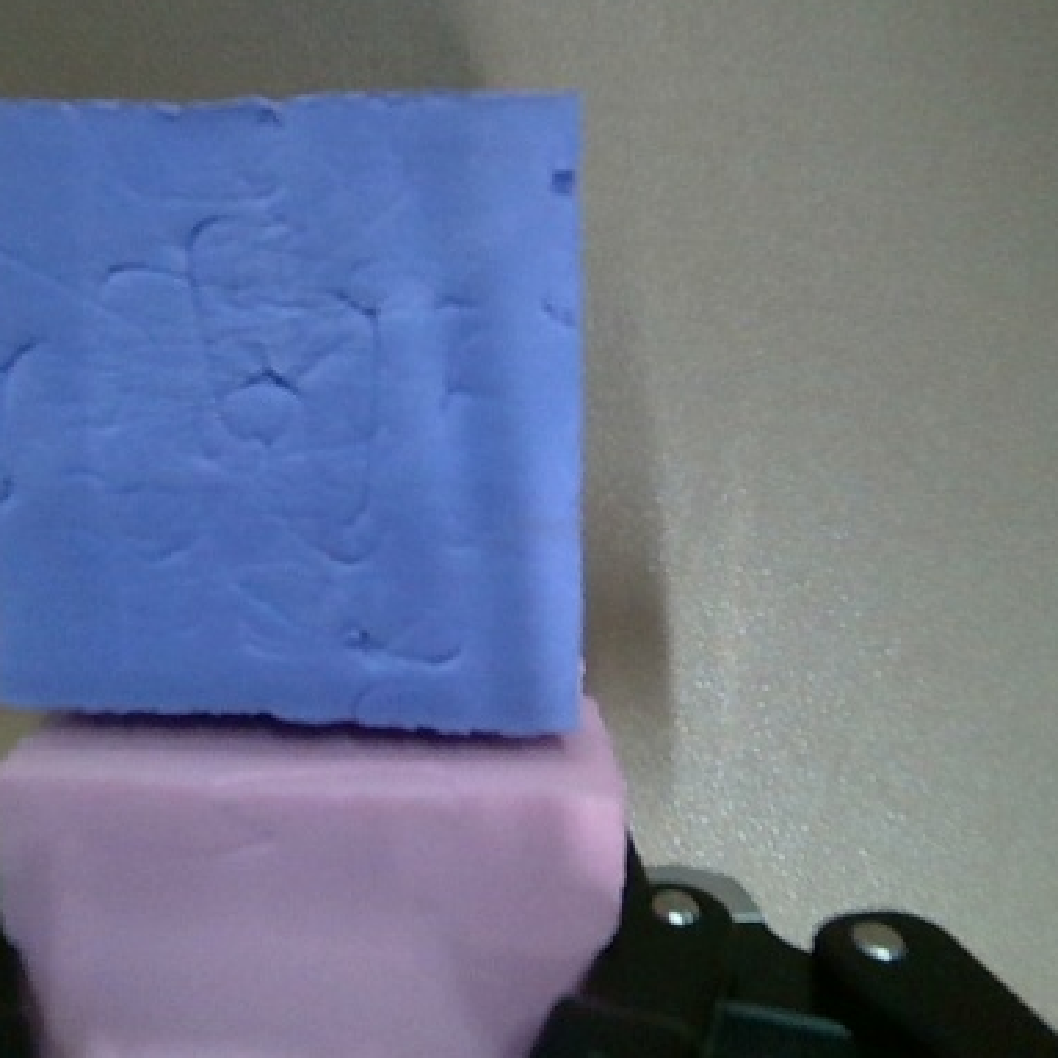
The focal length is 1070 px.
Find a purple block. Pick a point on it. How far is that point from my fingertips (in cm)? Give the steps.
Where the fingertips would meet: pixel (350, 799), depth ≈ 16.4 cm
Purple block: pixel (283, 324), depth ≈ 10.1 cm
Forward = object depth − fingertip depth = 10.1 − 16.4 = -6.3 cm
Right of the fingertips ≈ -0.2 cm
Down from the fingertips ≈ -6.8 cm
Straight-line distance = √(forward² + right² + down²) = √((-6.3)² + (-0.2)² + (-6.8)²) = 9.3 cm
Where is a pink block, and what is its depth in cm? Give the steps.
Pixel: (238, 896)
Edge pixels: (2, 905), (620, 882)
Apparent size = √((620 − 2)² + (905 − 882)²) = 618 px
Physical size ≈ 6.1 cm
Distance = focal length × physical size / apparent size = 1070 × 6.1 / 618 = 10.6 cm
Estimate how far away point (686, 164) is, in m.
0.159
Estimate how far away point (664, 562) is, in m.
0.162
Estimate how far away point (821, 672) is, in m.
0.162
